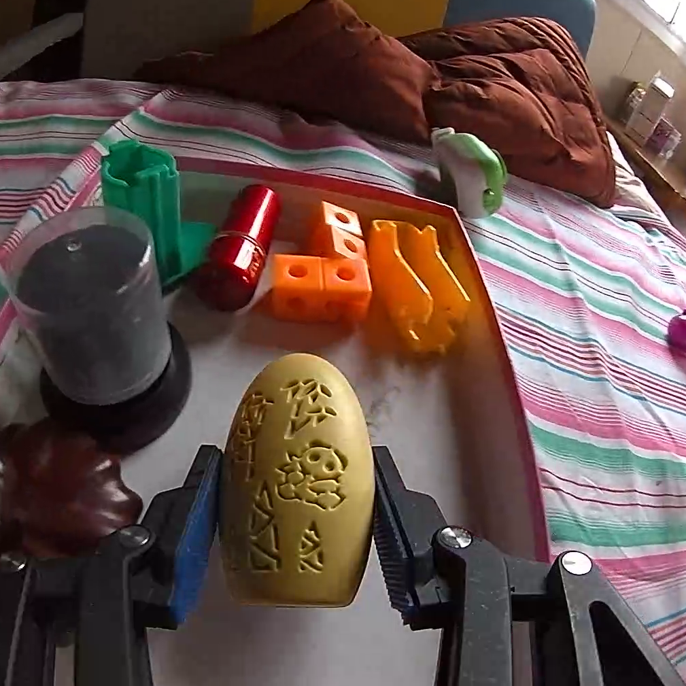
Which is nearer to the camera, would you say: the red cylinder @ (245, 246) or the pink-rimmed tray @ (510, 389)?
pink-rimmed tray
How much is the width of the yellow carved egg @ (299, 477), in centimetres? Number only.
3.9
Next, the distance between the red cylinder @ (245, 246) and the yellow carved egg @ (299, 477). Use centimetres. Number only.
10.4
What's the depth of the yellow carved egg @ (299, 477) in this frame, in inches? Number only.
3.7
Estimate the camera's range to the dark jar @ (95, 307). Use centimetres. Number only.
9.3
